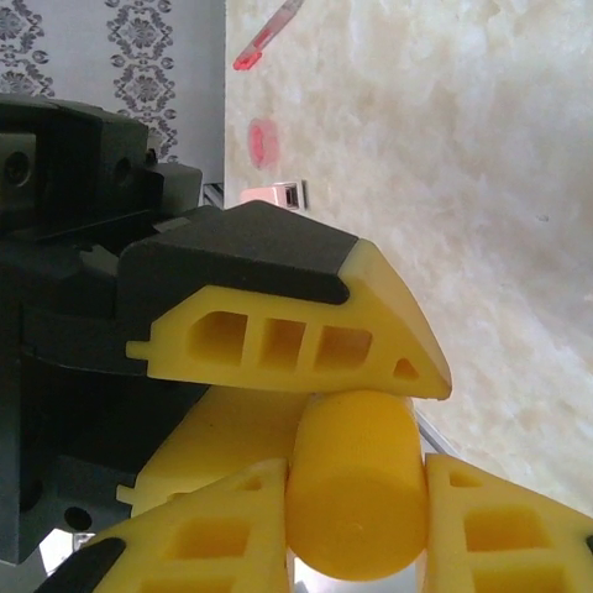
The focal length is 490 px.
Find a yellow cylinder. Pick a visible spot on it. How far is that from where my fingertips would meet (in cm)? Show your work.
Where the fingertips would meet: at (344, 485), depth: about 9.3 cm
Yellow cylinder: at (356, 488), depth: about 7.6 cm
Forward = object depth - fingertip depth = 7.6 - 9.3 = -1.7 cm
Right of the fingertips: about 0.2 cm
Down from the fingertips: about -0.6 cm
Total distance = sqrt(forward^2 + right^2 + down^2) = sqrt((-1.7)^2 + 0.2^2 + (-0.6)^2) = 1.8 cm
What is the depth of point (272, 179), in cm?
49.2
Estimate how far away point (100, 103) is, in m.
0.561
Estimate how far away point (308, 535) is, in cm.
7.8
